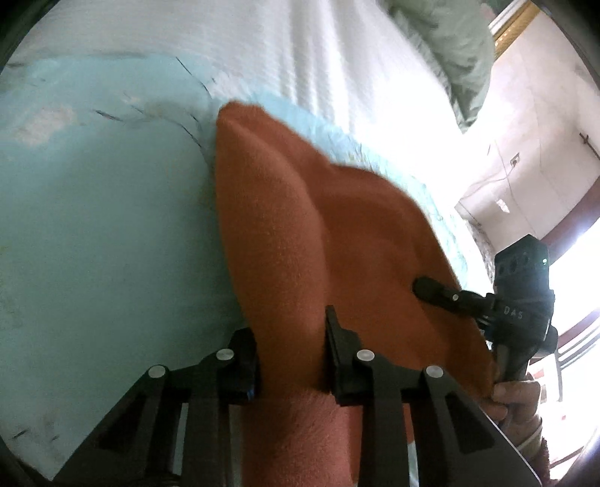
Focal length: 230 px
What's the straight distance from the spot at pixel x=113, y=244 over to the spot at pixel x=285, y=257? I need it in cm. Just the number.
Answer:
10.6
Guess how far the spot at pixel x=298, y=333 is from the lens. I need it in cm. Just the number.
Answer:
8.6
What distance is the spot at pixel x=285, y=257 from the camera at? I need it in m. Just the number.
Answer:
0.102
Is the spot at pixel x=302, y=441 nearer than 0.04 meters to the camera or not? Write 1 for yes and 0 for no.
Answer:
0
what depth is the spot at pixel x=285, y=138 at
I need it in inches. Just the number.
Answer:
7.5
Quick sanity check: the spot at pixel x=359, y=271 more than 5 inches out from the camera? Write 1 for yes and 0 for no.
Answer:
1
